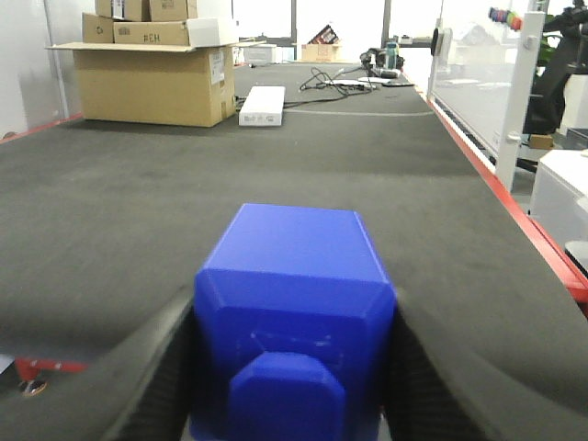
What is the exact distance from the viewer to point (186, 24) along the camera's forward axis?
1401 millimetres

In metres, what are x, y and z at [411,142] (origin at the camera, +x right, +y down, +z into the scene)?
(0.339, -0.181, 1.315)

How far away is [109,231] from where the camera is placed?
2.483 feet

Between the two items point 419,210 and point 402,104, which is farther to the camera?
point 402,104

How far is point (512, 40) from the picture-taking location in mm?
1059

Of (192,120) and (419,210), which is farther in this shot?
(192,120)

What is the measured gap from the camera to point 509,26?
106.6cm

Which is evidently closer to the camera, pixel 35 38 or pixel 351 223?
pixel 351 223

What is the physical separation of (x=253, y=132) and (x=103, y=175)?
20.56 inches

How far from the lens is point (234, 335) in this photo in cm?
9.7

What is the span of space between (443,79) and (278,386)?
195.7 cm

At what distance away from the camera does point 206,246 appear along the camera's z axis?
70.9 cm

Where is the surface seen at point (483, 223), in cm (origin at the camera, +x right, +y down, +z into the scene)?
(33.0, 3.2, 79.5)

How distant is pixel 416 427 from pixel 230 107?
5.325 feet

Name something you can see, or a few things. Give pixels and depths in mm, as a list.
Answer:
- belt [120,211]: 834 mm
- blue block [294,277]: 100 mm

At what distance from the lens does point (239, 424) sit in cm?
9.3

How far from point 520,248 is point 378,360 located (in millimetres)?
692

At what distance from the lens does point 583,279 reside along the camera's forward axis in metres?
0.63
